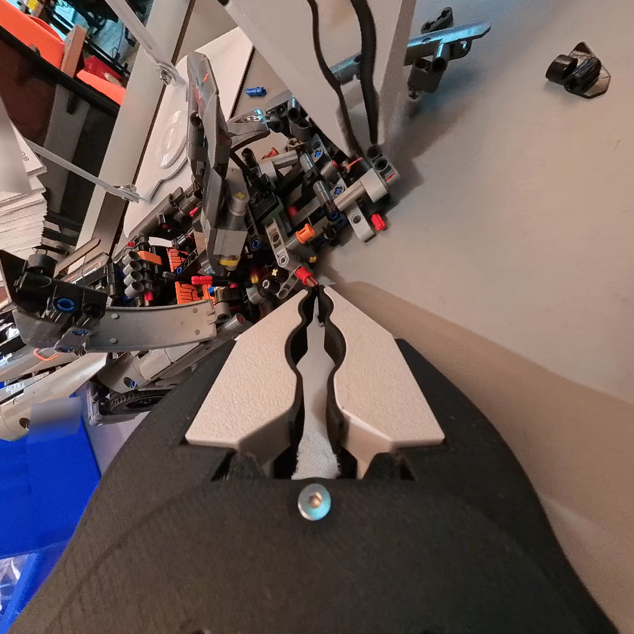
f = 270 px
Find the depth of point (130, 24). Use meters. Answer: roughly 0.245 meters
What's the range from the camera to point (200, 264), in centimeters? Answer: roughly 15.9 centimeters
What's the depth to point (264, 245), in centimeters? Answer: roughly 14.6 centimeters
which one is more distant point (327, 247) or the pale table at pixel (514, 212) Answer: point (327, 247)
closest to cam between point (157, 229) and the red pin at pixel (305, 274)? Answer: the red pin at pixel (305, 274)
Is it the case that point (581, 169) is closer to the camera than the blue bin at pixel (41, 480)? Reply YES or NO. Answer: YES
